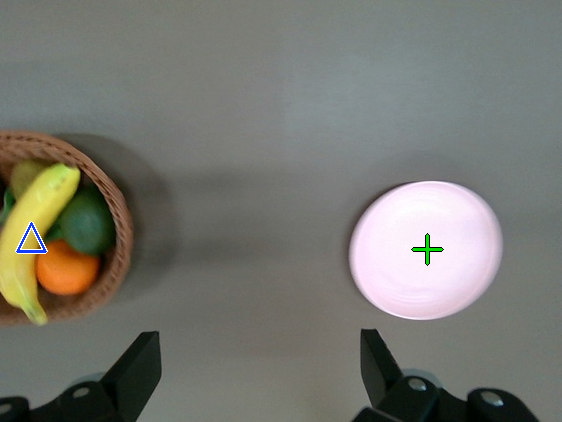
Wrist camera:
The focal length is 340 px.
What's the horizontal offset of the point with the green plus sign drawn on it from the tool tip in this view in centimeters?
21.4 centimeters right

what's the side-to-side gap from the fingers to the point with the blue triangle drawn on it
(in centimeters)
28.7 centimeters left

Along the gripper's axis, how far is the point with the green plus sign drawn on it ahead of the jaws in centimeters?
about 30.3 centimeters

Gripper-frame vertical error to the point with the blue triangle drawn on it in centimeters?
0.2 centimeters up

